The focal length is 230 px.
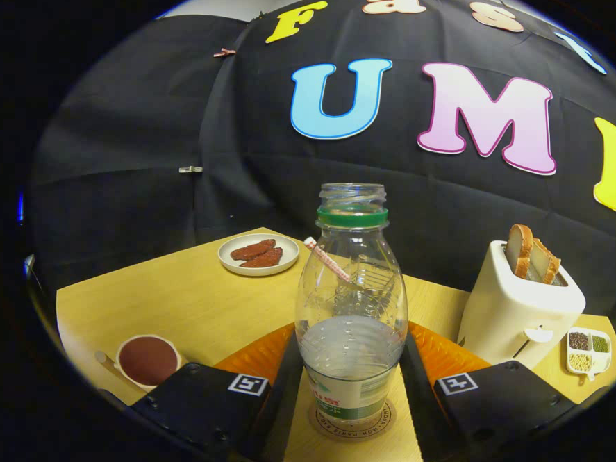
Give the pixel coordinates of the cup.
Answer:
[146,360]

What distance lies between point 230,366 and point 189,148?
1.07 metres

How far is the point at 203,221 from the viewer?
0.99 m

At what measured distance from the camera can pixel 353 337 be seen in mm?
91

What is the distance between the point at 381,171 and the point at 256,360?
0.51m

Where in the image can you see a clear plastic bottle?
[351,301]

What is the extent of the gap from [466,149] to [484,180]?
0.09m

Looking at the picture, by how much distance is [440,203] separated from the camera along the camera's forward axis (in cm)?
43.0

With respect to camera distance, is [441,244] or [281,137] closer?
[441,244]

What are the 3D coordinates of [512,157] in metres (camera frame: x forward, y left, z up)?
(0.303, -0.408, 0.184)

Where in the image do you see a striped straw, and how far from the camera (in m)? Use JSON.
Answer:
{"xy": [327, 259], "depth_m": 0.097}

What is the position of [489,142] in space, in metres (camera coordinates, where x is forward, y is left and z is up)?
(0.326, -0.364, 0.221)

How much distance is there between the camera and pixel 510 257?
0.19 meters

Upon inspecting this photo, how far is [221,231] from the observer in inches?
39.37

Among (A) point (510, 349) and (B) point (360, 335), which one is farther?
(A) point (510, 349)

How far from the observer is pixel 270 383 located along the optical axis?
0.08 meters

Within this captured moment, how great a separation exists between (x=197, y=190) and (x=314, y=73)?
745mm

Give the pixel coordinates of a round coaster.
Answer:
(351, 431)

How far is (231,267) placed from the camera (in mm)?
478

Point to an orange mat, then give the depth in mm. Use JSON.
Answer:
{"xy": [261, 353], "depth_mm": 102}

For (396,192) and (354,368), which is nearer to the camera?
(354,368)

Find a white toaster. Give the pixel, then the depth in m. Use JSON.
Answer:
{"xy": [518, 308], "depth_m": 0.126}

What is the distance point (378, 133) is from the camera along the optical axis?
0.48 meters
